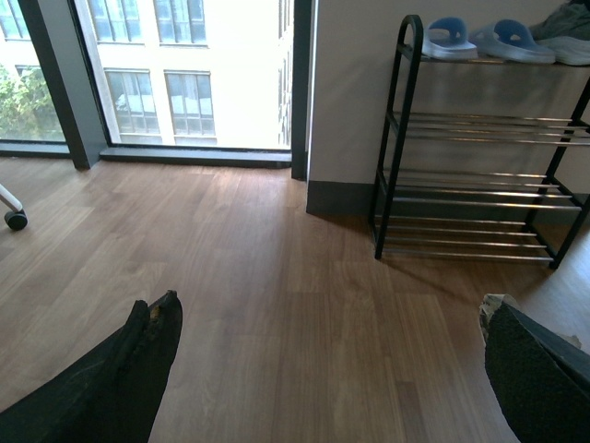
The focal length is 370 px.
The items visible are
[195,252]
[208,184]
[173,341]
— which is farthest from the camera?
[208,184]

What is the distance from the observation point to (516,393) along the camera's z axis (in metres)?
0.084

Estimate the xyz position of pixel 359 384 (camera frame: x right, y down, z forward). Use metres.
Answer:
(0.117, 0.285, 0.664)

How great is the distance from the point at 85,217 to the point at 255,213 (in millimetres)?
521

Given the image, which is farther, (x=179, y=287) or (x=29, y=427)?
(x=179, y=287)

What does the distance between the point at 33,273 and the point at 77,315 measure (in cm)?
21.9

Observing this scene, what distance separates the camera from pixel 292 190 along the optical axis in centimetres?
126.1

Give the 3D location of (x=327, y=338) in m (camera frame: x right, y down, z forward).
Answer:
(0.067, 0.225, 0.746)

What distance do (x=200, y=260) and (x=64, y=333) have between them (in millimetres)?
333

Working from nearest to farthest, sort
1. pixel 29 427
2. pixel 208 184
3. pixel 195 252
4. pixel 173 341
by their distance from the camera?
pixel 29 427
pixel 173 341
pixel 195 252
pixel 208 184

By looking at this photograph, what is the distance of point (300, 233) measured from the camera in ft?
3.460

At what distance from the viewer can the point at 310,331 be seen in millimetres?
759

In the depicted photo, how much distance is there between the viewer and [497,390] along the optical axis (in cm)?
9.2

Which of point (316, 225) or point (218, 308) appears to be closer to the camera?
point (218, 308)

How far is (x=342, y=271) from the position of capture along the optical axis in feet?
2.992

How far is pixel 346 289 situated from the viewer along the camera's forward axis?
2.817ft

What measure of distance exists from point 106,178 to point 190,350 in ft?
2.906

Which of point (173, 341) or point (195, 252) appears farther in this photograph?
point (195, 252)

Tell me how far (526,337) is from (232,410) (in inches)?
25.14

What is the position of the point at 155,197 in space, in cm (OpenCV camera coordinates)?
(-46.2, -10.0, 121.8)

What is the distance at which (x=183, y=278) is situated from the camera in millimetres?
891

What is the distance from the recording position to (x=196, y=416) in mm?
619

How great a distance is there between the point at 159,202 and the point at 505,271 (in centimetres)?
101.8
